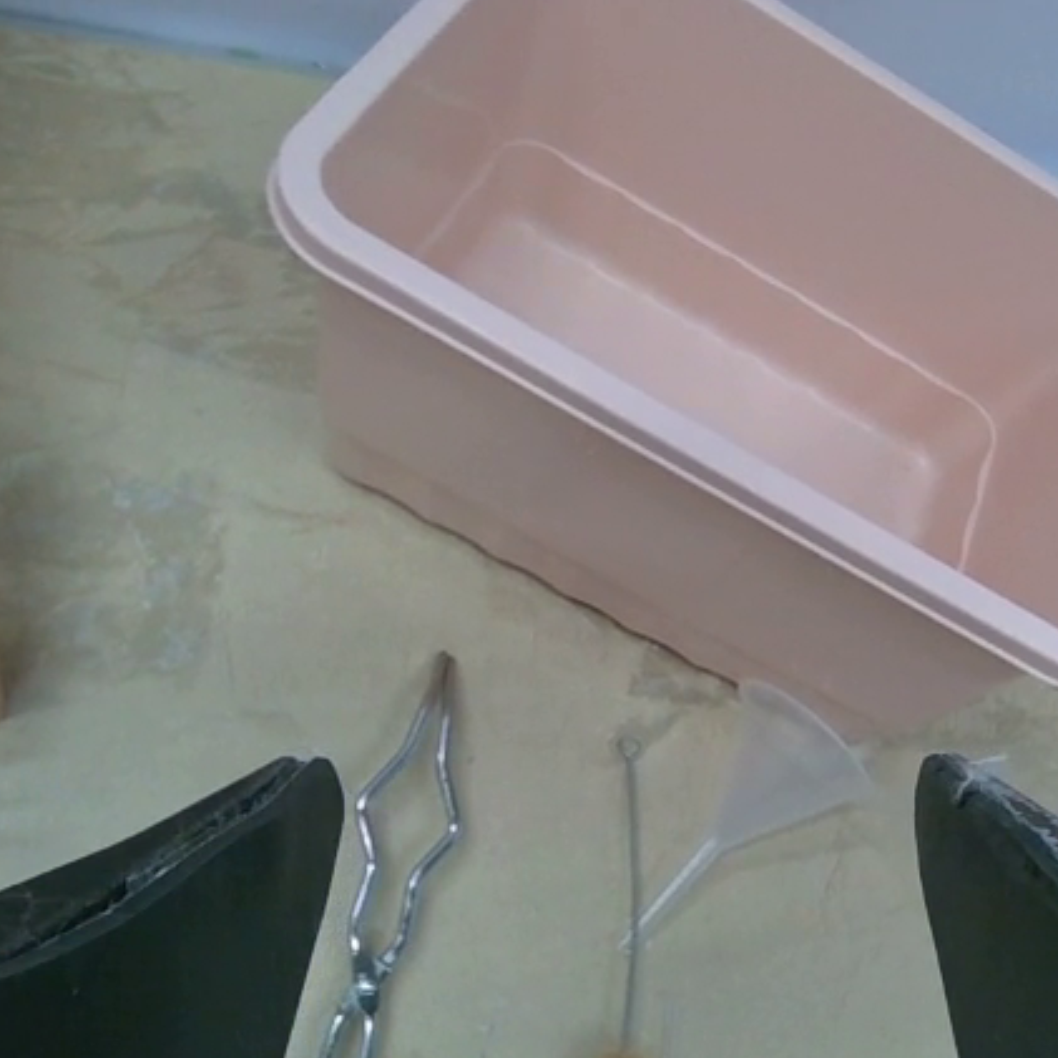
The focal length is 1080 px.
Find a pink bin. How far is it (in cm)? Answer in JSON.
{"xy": [747, 350], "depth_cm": 50.7}
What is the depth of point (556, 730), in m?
0.402
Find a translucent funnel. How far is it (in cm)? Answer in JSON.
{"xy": [800, 777], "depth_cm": 42.9}
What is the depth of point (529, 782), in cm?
38.9
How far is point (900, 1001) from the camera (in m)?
0.405
